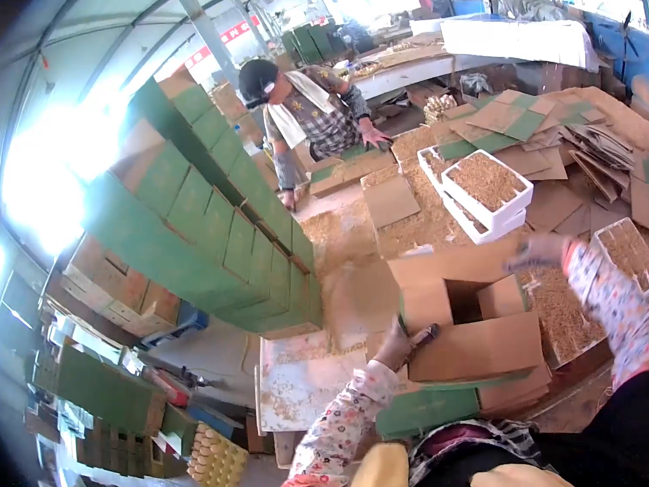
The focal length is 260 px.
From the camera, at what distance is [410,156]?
1.117 m

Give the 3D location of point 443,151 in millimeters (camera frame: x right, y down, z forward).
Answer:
(443, -353, 884)

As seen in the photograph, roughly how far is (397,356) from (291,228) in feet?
2.206

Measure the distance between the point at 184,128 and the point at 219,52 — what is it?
1.079 metres

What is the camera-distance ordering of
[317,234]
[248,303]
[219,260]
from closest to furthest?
[219,260], [248,303], [317,234]

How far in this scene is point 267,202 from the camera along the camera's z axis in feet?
2.803

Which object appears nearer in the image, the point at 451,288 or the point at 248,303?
the point at 451,288

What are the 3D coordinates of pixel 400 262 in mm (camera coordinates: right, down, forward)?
(148, 38, 499)

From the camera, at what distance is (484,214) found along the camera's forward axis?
24.51 inches

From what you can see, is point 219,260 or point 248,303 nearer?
point 219,260

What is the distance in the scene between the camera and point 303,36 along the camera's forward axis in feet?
13.122

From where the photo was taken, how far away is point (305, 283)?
2.964 feet

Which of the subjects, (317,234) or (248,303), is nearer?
(248,303)

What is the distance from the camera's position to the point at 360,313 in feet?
2.753

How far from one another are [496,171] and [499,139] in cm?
24.2

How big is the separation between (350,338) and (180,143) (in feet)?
2.422

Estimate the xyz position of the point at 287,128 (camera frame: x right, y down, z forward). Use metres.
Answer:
(-0.194, -0.566, 1.211)

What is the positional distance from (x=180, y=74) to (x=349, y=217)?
2.882ft

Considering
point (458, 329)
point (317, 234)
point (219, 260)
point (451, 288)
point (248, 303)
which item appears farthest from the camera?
point (317, 234)

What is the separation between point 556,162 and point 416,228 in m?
0.587

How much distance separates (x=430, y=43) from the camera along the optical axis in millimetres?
2601

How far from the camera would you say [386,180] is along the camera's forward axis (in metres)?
1.077

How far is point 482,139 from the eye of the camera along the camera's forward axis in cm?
77.4
